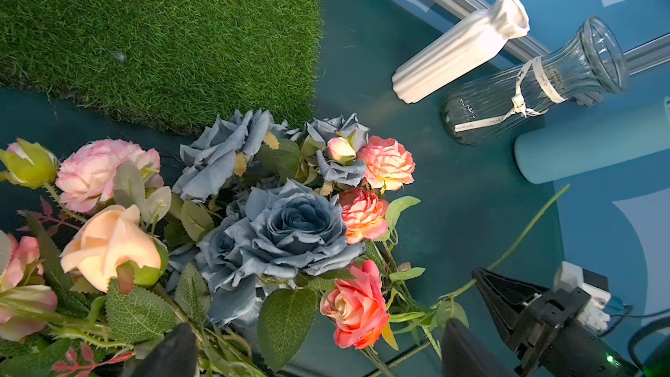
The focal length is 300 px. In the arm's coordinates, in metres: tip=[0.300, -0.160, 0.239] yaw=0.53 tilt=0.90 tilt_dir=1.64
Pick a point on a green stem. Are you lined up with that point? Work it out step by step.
Green stem: pixel (53, 192)
Where the gripper would land if lowered straight down: (214, 287)
Error right in the picture ≈ -0.112 m
Error up in the picture ≈ 0.061 m
Picture right, in the arm's axes = (cos(yaw), sin(yaw)) = (cos(0.53), sin(0.53)) = (0.863, 0.506)
Picture up, in the arm's axes = (-sin(yaw), cos(yaw)) = (-0.506, 0.863)
Move = error right × picture right + error up × picture up = -0.112 × (0.863, 0.506) + 0.061 × (-0.506, 0.863) = (-0.128, -0.004) m
Goal = tip + move = (0.300, -0.160) + (-0.128, -0.004) = (0.172, -0.164) m
Length of the move = √((-0.128)² + (-0.004)²) = 0.128 m
Lined up (within 0.02 m)? 0.128 ≥ 0.02, so no
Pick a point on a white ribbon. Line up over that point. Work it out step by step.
White ribbon: pixel (519, 106)
Where the gripper would land if lowered straight down: (214, 287)
Error right in the picture ≈ 0.372 m
Error up in the picture ≈ 0.203 m
Picture right, in the arm's axes = (cos(yaw), sin(yaw)) = (cos(0.53), sin(0.53)) = (0.863, 0.506)
Picture up, in the arm's axes = (-sin(yaw), cos(yaw)) = (-0.506, 0.863)
Move = error right × picture right + error up × picture up = 0.372 × (0.863, 0.506) + 0.203 × (-0.506, 0.863) = (0.218, 0.363) m
Goal = tip + move = (0.300, -0.160) + (0.218, 0.363) = (0.518, 0.203) m
Length of the move = √(0.218² + 0.363²) = 0.423 m
Already lined up (within 0.02 m)? 0.423 ≥ 0.02, so no
